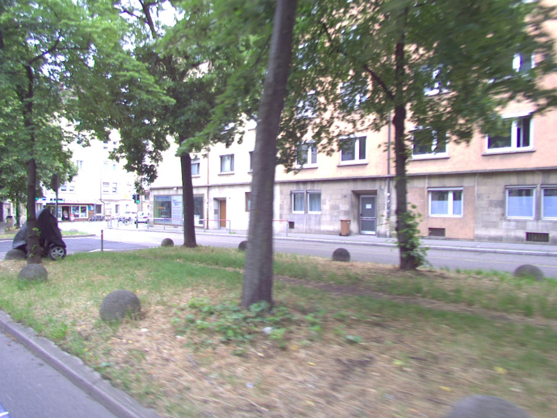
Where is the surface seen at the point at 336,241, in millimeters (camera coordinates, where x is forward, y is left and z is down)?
(17335, -2760, 1506)

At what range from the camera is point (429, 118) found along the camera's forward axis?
23.7 feet

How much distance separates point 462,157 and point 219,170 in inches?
639

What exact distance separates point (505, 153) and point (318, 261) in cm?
1123

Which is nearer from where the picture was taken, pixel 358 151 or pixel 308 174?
pixel 358 151

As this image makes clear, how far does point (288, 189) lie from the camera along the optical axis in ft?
73.6

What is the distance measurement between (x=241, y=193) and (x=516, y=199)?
51.4 ft

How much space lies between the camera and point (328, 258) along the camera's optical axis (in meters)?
10.6

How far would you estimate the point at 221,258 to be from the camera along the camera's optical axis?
8.72 m

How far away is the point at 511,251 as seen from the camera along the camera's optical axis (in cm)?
1313

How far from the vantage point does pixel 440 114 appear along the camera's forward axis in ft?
22.7

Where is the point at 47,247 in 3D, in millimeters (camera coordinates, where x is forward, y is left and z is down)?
(9360, 6372, 1034)

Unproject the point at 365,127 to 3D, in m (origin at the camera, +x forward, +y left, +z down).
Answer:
(6.63, -1.58, -1.45)

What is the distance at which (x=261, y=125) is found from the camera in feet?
13.8

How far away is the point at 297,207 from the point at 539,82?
19.0m

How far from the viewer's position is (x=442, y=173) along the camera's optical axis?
16801 millimetres

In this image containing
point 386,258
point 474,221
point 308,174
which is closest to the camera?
point 386,258

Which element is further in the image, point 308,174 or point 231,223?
point 231,223

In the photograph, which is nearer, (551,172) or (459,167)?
(551,172)

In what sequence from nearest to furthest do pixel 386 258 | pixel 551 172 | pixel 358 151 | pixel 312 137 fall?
pixel 312 137 → pixel 386 258 → pixel 551 172 → pixel 358 151

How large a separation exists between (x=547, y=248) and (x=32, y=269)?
16102 millimetres

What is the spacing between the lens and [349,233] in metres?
19.7

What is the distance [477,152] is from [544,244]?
4347 millimetres
